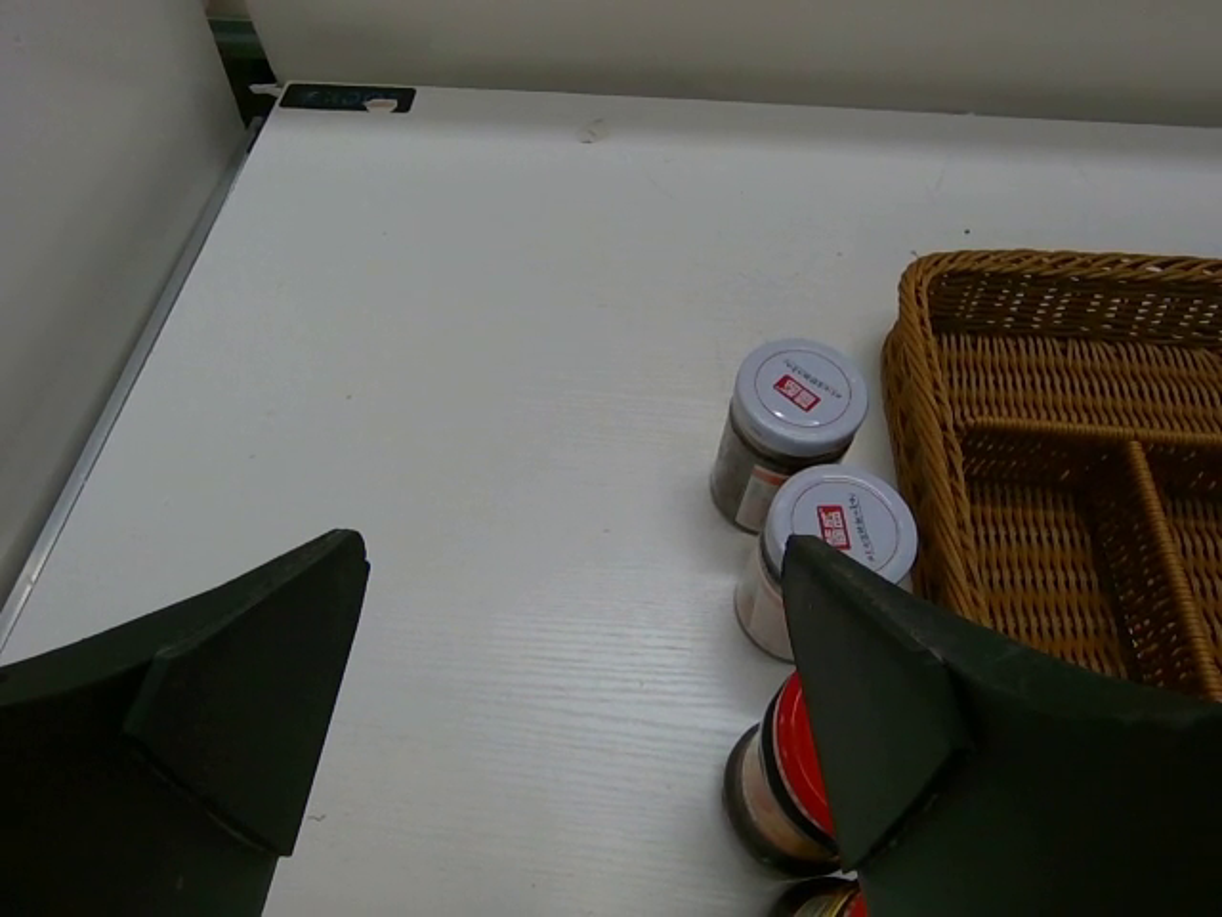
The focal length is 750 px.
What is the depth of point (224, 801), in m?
0.096
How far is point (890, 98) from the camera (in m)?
0.619
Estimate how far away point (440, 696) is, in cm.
36.9
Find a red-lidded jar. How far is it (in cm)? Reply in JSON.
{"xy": [774, 793], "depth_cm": 24.7}
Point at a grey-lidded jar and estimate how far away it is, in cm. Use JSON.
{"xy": [799, 402], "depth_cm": 34.2}
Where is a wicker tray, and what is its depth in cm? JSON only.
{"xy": [1054, 377], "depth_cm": 45.8}
